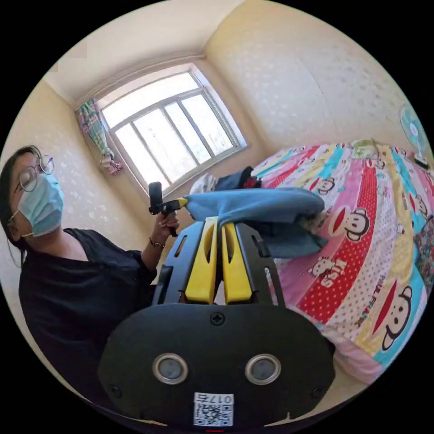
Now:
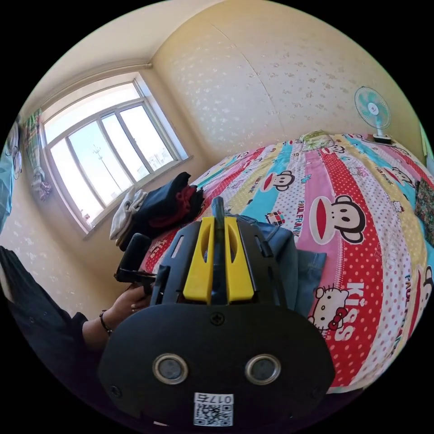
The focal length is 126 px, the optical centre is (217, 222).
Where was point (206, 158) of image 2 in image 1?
[264, 148]
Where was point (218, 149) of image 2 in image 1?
[276, 140]
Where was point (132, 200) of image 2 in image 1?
[207, 184]
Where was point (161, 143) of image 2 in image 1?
[222, 130]
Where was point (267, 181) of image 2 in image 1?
[313, 184]
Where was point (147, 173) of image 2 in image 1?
[209, 157]
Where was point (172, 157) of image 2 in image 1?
[232, 144]
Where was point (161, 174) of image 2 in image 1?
[223, 159]
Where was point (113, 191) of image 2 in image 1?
[179, 171]
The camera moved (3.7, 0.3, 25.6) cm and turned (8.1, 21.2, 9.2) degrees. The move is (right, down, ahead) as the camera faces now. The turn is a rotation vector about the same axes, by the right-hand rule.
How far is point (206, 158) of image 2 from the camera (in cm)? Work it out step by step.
Same point in image 1: (264, 148)
Lens distortion: too large to triangulate
Estimated depth ~ 208.1 cm
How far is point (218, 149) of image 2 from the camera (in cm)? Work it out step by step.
Same point in image 1: (276, 140)
Lens distortion: too large to triangulate
Estimated depth ~ 182.0 cm
